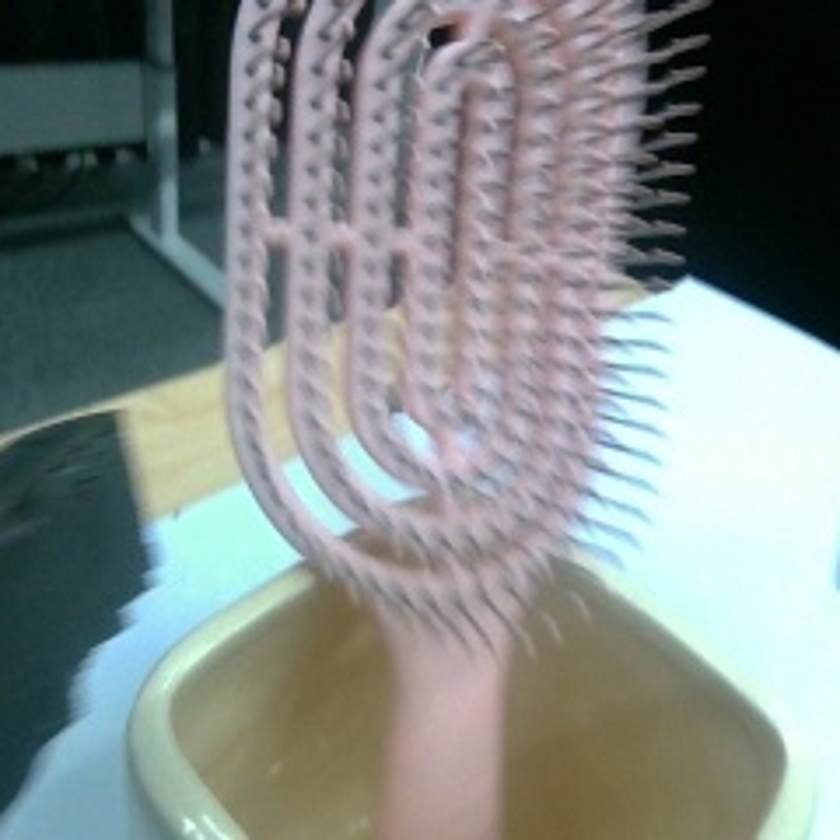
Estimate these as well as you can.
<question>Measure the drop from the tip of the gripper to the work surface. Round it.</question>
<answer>0.15 m</answer>
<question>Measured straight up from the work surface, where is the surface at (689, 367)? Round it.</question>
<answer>0.00 m</answer>
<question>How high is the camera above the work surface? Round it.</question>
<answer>0.22 m</answer>
